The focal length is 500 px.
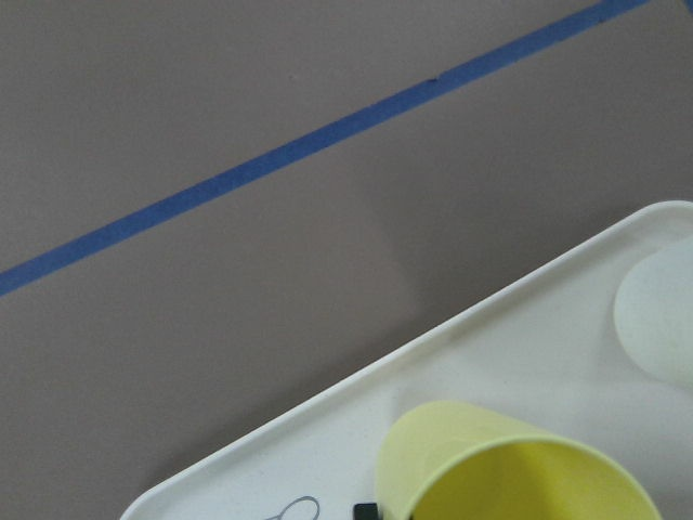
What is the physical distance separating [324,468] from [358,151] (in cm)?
14.5

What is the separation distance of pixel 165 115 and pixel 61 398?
138mm

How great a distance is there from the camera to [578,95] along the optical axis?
0.242 metres

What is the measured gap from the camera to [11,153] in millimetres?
237

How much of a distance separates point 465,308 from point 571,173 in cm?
8.2

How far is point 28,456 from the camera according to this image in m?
0.222

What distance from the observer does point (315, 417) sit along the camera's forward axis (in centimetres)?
22.1

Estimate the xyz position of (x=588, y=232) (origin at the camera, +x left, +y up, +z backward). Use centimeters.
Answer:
(-11.2, 1.4, -23.4)

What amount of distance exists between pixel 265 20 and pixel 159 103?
0.066 meters

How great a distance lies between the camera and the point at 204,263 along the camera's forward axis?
23.2 cm

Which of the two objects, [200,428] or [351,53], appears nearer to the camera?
[200,428]

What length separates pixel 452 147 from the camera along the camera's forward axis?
23.8cm

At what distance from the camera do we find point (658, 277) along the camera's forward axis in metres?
0.228

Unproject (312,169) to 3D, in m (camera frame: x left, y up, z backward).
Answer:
(0.016, 0.044, -0.237)

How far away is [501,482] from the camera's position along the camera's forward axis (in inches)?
8.55

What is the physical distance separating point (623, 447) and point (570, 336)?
54mm

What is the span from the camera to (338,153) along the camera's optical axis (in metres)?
0.238

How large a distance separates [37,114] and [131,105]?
4.5 centimetres

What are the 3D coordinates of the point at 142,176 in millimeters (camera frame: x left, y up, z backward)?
(96, 41, -236)

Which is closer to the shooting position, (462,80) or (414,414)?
(414,414)
